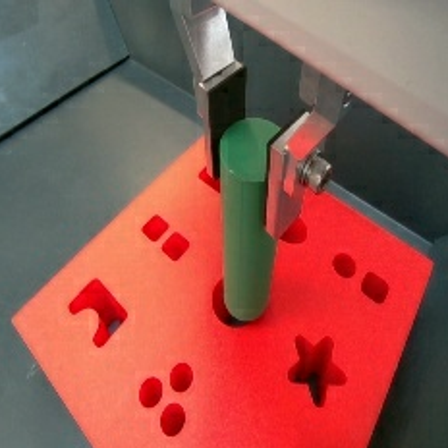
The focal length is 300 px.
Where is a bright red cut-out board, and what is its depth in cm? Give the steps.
Position in the image: (176, 398)
Opposite edges: (58, 272), (380, 409)
Size in the image = sqrt((380 - 58)**2 + (409 - 272)**2) = 350 px
Actual size ~ 24.2 cm
Distance from the camera = focal length * actual size / size in the image = 300 * 24.2 / 350 = 20.7 cm
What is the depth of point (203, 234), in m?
0.252
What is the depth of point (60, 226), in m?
0.326
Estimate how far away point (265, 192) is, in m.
0.134
